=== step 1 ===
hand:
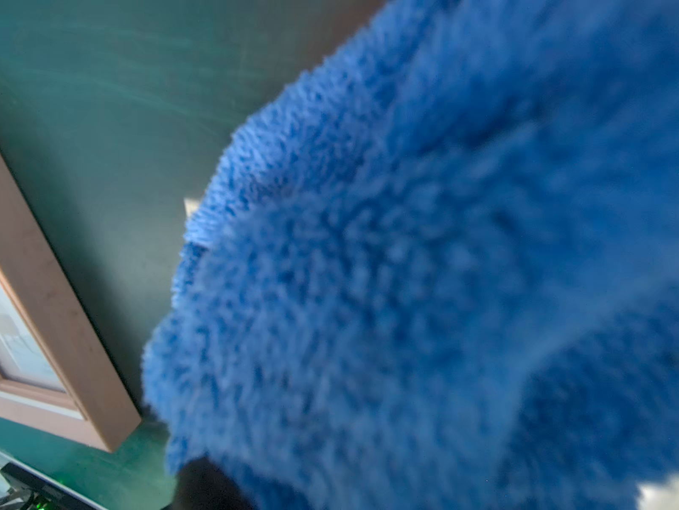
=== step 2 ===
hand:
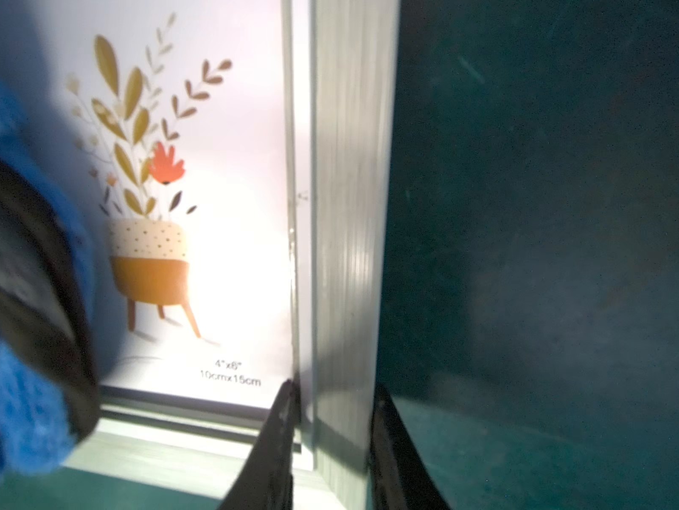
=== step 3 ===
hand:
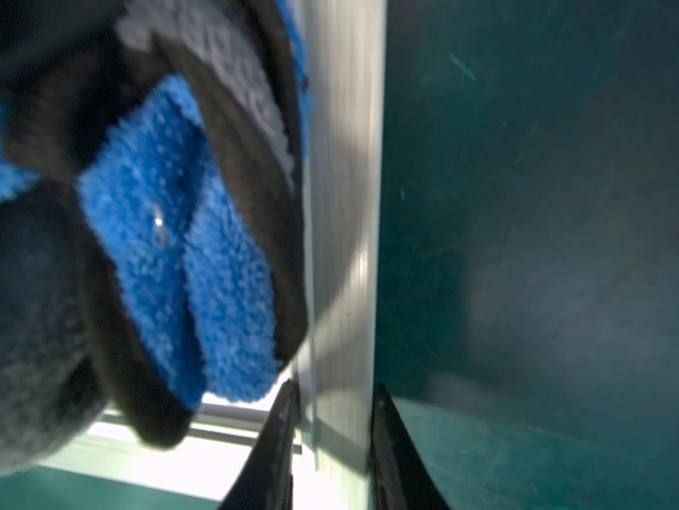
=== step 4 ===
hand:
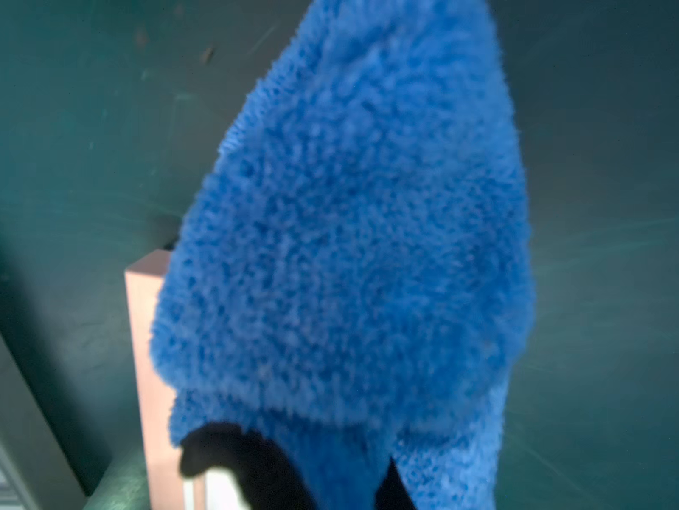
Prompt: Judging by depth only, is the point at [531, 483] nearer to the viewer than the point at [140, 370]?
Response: no

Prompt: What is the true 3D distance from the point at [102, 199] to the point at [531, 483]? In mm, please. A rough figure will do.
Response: 246

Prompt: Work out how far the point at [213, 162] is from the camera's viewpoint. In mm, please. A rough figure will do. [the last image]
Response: 114

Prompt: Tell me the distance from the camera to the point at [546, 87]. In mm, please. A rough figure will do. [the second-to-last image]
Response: 76

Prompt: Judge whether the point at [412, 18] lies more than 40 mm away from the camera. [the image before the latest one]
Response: yes

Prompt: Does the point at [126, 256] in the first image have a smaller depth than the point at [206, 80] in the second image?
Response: no

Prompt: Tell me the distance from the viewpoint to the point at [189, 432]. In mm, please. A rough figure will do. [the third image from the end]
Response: 107

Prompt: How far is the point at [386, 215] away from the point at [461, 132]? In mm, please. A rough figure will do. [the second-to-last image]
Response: 29

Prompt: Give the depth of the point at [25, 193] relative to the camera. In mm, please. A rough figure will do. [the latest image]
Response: 120

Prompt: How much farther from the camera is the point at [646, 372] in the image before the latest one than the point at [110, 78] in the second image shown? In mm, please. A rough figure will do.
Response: 22

